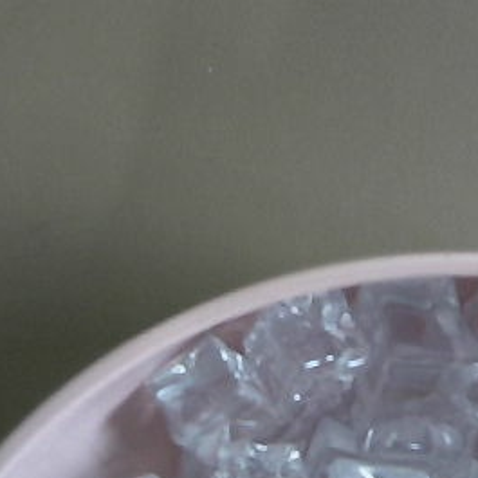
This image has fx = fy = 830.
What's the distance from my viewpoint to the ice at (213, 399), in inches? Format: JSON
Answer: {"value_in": 6.9}
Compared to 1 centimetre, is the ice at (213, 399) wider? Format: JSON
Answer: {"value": true}
